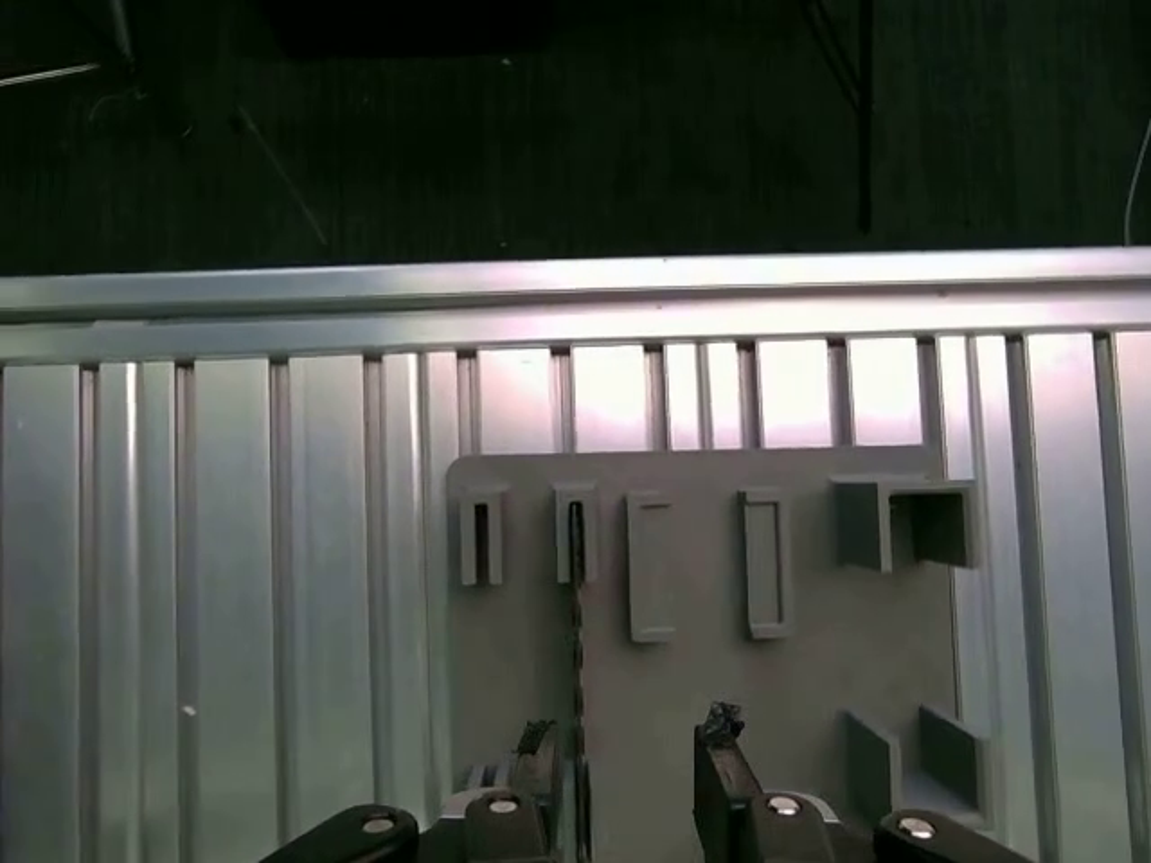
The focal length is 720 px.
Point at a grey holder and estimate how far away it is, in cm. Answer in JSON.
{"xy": [921, 520], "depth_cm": 28.9}
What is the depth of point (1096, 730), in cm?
29.9
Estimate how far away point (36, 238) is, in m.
1.072
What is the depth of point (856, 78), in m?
1.002
